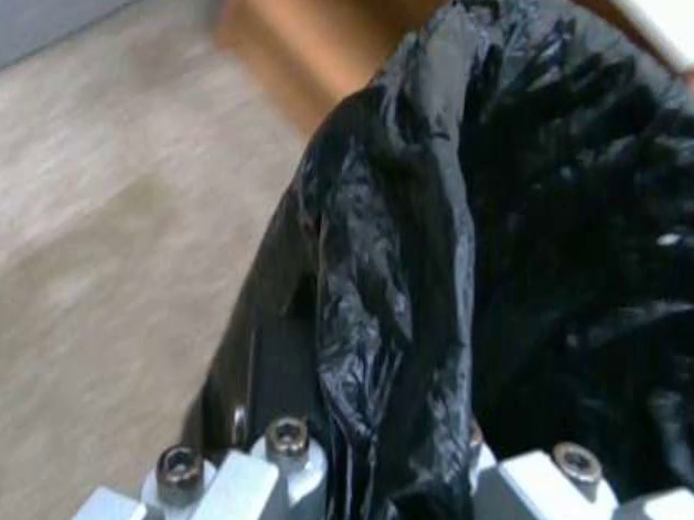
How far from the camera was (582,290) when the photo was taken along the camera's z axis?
0.664 feet

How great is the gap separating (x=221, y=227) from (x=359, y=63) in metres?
0.24

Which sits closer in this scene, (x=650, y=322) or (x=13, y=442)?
(x=650, y=322)

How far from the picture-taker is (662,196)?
0.637ft

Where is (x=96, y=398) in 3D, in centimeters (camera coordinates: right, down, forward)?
(-16.5, 6.8, 33.4)

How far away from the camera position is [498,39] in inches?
6.56

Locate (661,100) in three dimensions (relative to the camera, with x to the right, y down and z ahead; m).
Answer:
(0.099, -0.038, 0.185)

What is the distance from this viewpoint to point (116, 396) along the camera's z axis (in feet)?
1.12

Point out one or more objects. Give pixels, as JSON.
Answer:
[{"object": "black bag", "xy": [387, 379]}]

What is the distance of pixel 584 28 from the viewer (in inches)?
6.89

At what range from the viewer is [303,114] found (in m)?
0.62

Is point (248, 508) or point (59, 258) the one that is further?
point (59, 258)

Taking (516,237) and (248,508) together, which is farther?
(516,237)

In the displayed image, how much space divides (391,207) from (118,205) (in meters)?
0.35

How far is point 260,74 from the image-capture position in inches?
24.32

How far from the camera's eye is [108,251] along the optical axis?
1.292 ft

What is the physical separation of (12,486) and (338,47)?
0.46 metres

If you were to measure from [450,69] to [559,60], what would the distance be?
0.05m
